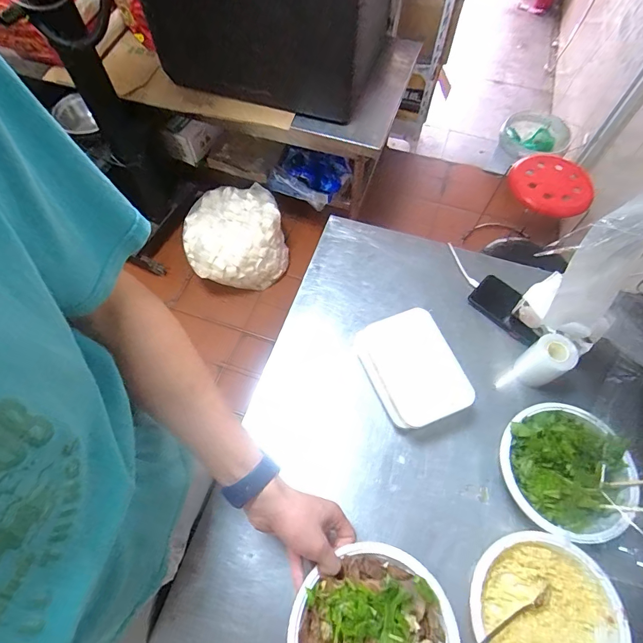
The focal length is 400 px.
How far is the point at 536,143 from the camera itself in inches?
84.29

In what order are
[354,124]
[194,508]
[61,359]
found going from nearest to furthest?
[61,359], [194,508], [354,124]

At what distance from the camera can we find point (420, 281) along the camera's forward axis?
718mm

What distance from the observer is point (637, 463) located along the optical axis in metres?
0.514

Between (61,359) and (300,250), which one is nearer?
(61,359)

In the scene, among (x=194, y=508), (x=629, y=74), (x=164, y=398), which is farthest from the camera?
(x=629, y=74)

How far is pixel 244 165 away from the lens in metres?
1.698

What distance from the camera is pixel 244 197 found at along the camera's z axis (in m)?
1.565

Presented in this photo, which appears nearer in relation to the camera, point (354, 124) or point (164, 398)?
point (164, 398)

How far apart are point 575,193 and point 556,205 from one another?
6.7 centimetres

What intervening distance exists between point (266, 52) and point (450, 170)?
1.175m

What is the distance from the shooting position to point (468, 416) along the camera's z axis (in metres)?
0.601

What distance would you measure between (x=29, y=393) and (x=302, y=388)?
415mm

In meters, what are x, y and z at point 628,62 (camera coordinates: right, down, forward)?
(1.337, -1.126, 1.721)

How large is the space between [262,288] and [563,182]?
1.171 meters

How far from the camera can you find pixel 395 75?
1647 mm

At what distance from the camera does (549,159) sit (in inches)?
57.60

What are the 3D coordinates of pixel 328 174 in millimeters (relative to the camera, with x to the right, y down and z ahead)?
(30, -589, 1582)

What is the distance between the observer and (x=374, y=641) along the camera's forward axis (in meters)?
0.379

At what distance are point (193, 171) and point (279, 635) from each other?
1756mm

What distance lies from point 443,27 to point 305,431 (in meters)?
1.860

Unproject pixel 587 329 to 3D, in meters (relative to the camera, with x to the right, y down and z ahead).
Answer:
(0.391, 0.012, 0.581)

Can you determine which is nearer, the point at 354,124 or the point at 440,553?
the point at 440,553
